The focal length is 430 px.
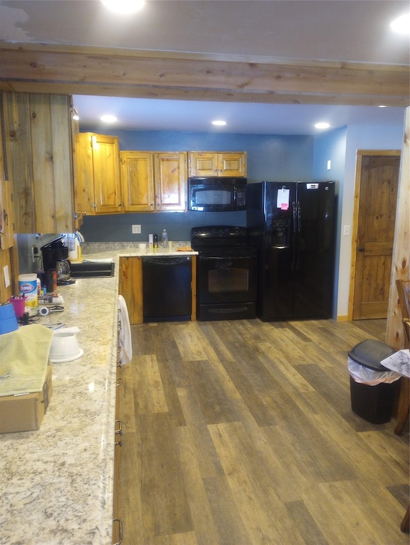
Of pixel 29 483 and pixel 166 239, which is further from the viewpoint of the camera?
pixel 166 239

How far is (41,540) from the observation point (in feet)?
2.74

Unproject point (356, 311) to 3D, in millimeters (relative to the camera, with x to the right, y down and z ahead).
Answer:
(1856, 483, 5211)

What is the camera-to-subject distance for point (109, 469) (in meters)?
1.08

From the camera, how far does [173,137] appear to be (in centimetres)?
528

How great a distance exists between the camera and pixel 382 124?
4.74 m

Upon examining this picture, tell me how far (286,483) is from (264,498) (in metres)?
0.18

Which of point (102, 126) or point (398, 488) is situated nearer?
point (398, 488)

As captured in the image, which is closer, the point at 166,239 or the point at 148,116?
the point at 148,116

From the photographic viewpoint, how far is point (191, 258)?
4992 mm

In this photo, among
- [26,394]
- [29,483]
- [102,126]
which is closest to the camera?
[29,483]

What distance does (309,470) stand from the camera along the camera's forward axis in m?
2.37

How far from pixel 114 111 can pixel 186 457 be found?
299cm

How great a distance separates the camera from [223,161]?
17.0 feet

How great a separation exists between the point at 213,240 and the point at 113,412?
13.7ft

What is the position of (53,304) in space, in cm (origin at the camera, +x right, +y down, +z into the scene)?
(-92, 19, 259)

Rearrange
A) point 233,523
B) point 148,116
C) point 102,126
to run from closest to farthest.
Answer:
1. point 233,523
2. point 148,116
3. point 102,126

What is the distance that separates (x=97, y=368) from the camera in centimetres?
165

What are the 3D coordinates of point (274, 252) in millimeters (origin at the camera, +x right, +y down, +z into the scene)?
(815, -229, 4988)

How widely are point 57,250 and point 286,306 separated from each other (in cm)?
279

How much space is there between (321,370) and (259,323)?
1432 millimetres

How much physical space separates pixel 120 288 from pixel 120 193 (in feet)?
3.58

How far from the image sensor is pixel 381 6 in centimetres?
179
